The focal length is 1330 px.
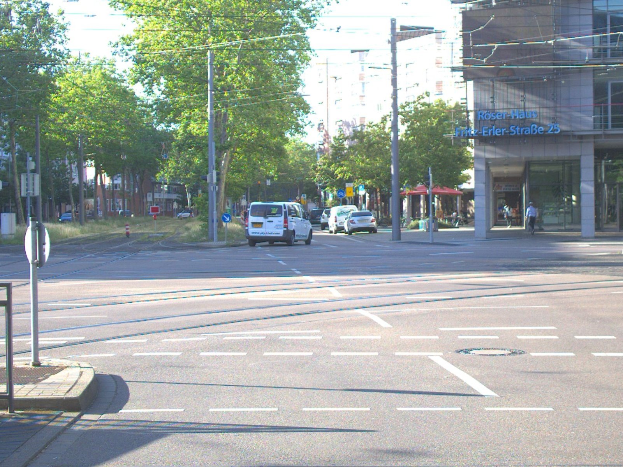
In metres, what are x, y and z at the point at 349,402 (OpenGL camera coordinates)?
(0.31, -1.36, -10.77)

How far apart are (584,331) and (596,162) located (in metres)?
46.9

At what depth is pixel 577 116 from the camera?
62795 mm

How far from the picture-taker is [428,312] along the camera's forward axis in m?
19.8

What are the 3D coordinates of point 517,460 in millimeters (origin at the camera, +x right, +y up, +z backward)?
(1270, -1393, -8204)

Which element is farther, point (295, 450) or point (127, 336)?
point (127, 336)

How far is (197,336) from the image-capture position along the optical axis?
16.9 m

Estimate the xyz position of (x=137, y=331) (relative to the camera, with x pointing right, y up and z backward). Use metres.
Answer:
(-2.29, -1.28, -17.64)

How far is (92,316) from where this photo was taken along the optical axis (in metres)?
20.0

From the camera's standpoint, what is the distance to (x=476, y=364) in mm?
13409

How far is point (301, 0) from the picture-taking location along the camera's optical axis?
224 ft

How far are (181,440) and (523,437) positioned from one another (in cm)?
235

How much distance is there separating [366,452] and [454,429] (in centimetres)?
105

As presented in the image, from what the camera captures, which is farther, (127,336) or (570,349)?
(127,336)

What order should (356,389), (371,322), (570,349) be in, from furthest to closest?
1. (371,322)
2. (570,349)
3. (356,389)

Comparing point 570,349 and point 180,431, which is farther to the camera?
point 570,349

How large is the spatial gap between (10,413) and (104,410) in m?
0.74

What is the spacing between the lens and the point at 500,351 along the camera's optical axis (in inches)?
575

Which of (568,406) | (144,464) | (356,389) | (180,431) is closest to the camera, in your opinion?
(144,464)

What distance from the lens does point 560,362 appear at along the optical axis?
13.6m

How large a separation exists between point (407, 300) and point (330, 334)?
20.3 ft

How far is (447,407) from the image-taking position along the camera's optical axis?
1040cm

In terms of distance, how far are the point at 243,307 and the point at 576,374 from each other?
9654 millimetres
